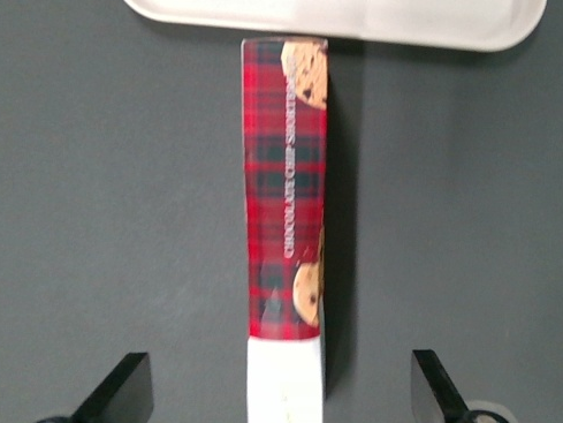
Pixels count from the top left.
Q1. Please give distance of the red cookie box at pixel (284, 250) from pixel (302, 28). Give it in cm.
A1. 14.7 cm.

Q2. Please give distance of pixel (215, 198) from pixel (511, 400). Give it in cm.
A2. 25.6 cm.

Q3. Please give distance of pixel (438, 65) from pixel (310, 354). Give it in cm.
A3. 19.4 cm.

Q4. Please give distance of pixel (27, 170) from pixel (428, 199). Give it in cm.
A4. 26.7 cm.

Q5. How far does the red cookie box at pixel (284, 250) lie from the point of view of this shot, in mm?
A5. 210 mm.

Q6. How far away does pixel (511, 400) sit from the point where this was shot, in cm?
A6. 31.2 cm.

